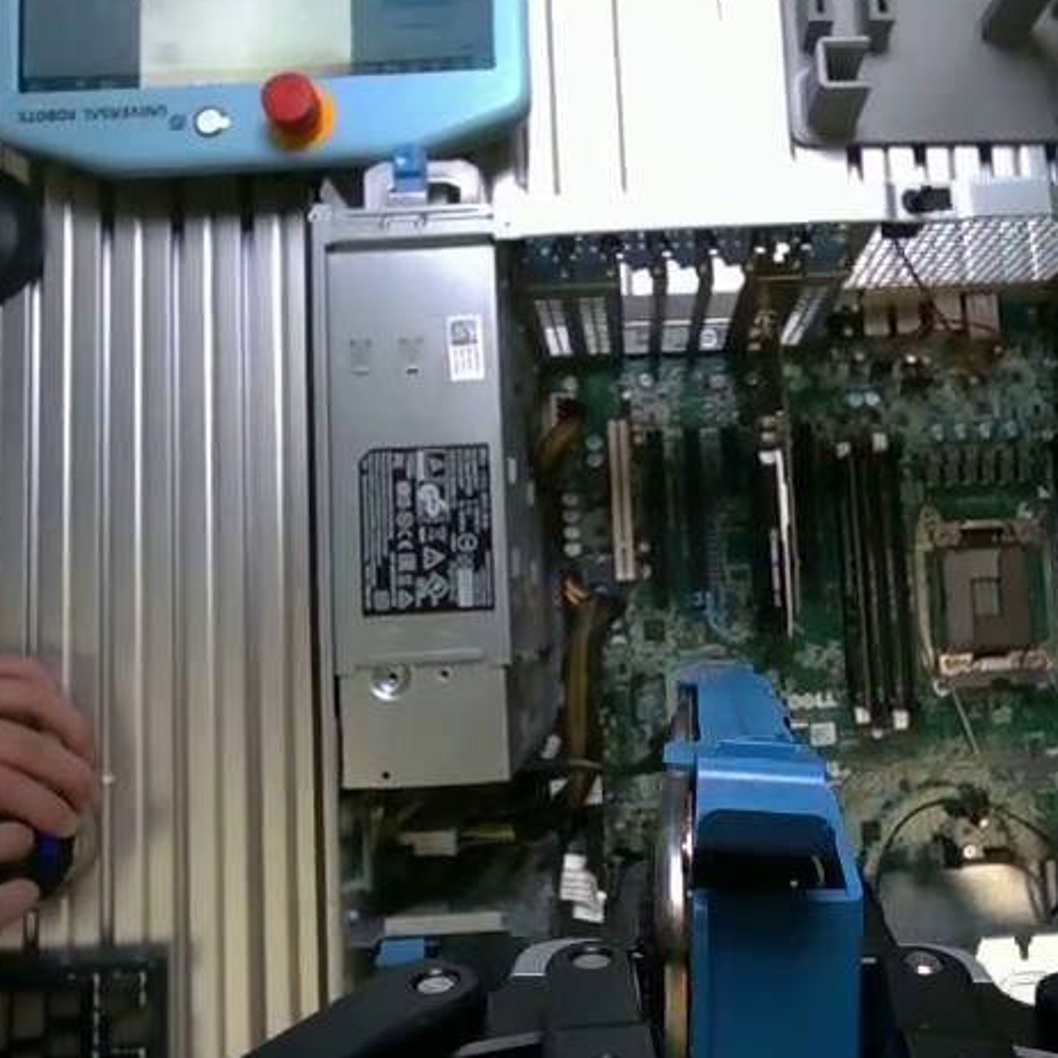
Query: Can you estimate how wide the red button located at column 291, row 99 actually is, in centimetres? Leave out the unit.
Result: 3.0
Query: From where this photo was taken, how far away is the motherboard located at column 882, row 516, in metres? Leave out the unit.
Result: 0.494
